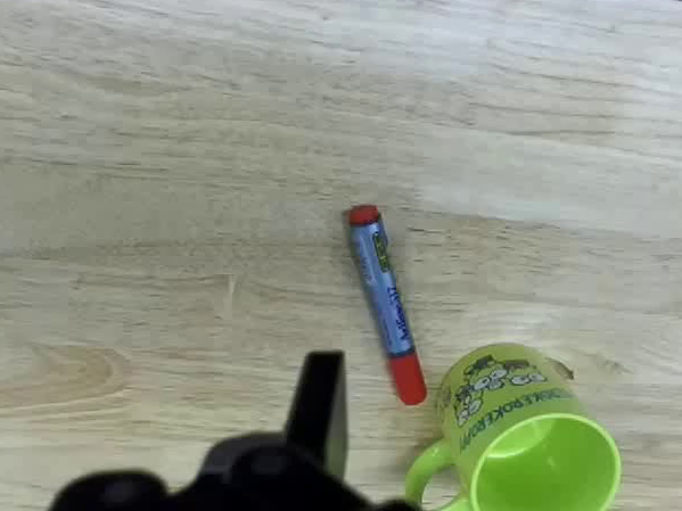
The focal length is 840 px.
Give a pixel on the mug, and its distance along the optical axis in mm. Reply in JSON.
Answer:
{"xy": [544, 476], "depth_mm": 494}

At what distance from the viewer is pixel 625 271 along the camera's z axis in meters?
0.516

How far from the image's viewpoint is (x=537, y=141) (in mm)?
484

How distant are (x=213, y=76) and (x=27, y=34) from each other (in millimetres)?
92

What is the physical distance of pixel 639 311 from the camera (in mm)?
527

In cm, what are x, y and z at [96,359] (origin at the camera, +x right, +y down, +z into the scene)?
(-14.0, 6.0, 49.7)

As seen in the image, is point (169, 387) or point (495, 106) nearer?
point (495, 106)

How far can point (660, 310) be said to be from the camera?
0.528m

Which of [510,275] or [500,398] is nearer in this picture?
[500,398]

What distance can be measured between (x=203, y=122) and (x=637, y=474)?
375 mm

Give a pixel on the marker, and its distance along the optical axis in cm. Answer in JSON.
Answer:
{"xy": [385, 298], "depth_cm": 48.4}

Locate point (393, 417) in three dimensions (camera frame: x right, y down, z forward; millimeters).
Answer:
(34, 104, 531)

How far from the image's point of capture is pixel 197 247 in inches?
19.01

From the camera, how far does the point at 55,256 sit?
476 mm

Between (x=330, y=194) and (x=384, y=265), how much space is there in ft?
0.168

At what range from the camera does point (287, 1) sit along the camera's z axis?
1.467 feet

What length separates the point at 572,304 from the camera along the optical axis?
52.0 cm

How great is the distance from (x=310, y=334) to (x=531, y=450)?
156 millimetres
